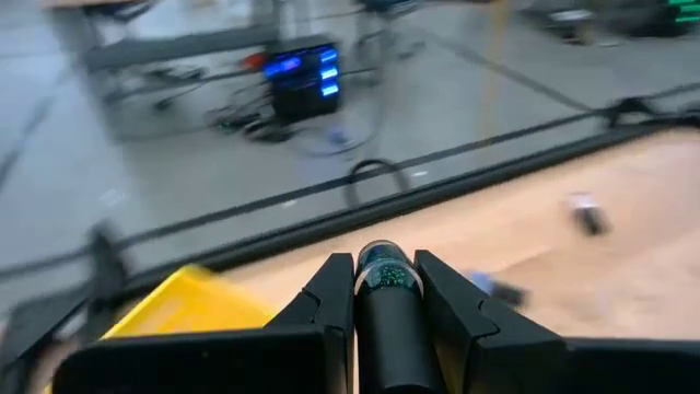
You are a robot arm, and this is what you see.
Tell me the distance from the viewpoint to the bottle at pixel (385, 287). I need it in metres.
It's about 0.088 metres away.

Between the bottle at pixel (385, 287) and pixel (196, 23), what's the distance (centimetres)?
About 326.8 centimetres.

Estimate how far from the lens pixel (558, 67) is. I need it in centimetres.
Somewhere near 317.1 centimetres.

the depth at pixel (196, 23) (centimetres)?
About 276.2 centimetres.

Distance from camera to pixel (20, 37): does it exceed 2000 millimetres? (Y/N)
Y.

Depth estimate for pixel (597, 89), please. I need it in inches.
Its depth is about 109.7 inches.

